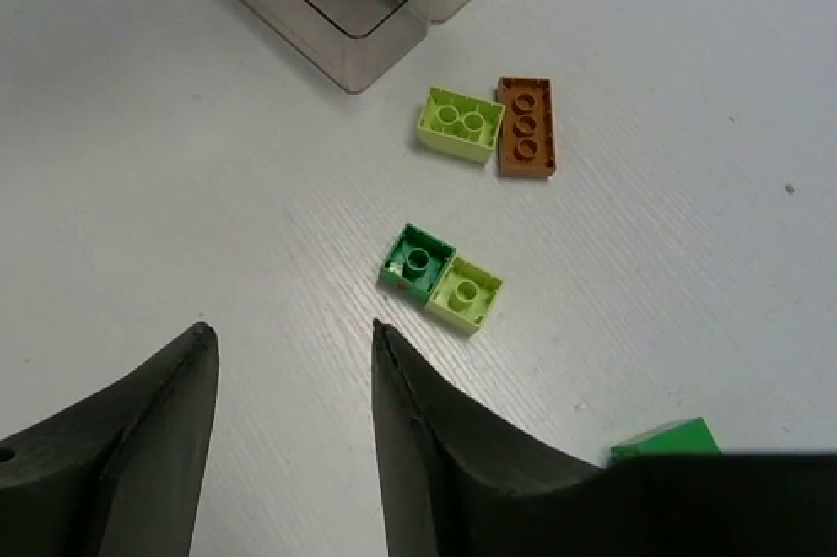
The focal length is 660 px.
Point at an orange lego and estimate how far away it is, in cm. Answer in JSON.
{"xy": [529, 154], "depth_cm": 40.7}
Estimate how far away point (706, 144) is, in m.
0.415
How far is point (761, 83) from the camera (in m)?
0.428
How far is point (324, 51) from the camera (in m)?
0.408
